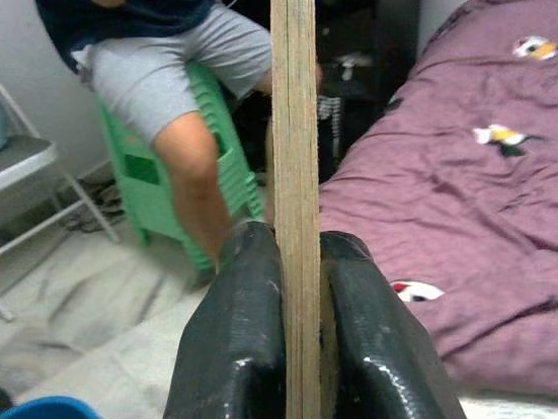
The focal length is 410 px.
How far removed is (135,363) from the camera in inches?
37.73

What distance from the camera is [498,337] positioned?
1.291ft

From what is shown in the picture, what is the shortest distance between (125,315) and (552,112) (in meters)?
1.08

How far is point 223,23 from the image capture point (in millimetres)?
1011

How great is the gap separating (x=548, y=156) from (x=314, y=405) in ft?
2.54

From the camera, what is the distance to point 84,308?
1122 mm

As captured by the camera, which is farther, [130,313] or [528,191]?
[130,313]

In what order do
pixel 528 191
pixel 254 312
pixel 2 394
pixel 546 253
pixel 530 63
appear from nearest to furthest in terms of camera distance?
pixel 254 312 < pixel 546 253 < pixel 528 191 < pixel 2 394 < pixel 530 63

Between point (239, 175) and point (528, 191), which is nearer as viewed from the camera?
point (528, 191)

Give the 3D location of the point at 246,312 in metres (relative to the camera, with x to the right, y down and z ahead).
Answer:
(-0.005, 0.016, 0.062)

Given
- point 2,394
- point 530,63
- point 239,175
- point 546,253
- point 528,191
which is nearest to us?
point 546,253

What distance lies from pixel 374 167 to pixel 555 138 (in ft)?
1.06

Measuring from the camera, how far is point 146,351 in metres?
0.98

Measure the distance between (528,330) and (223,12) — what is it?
948 millimetres

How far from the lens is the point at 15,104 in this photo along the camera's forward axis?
4.195 feet

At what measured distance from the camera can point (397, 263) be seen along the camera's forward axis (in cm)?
54.4

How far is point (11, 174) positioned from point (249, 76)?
2.177 ft

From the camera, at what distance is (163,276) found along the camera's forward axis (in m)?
1.19

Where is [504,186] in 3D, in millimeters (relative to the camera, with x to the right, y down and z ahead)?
(356, -35, 663)

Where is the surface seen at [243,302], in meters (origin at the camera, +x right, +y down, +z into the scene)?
(-0.006, 0.015, 0.064)

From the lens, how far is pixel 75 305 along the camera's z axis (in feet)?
3.73

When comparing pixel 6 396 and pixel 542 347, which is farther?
pixel 6 396

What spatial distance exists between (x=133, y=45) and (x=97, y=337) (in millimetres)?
710
